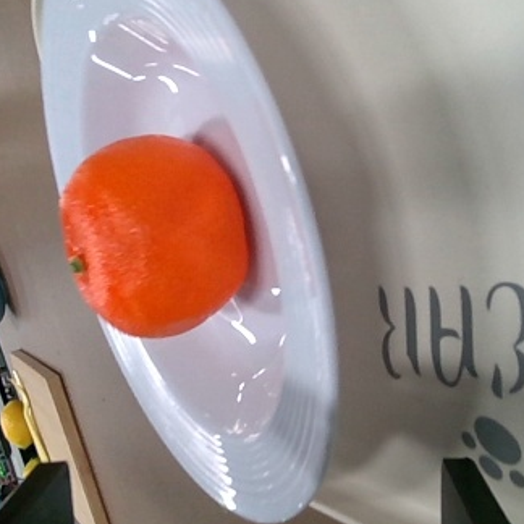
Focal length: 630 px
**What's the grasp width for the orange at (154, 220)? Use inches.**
2.4 inches, roughly.

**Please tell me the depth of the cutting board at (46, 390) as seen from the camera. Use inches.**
Its depth is about 29.9 inches.

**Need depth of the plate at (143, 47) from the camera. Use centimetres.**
Approximately 23.5 centimetres.

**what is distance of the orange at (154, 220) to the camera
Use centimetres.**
Maybe 19.9 centimetres.

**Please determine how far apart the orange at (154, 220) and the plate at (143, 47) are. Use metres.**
I'd say 0.076 metres.

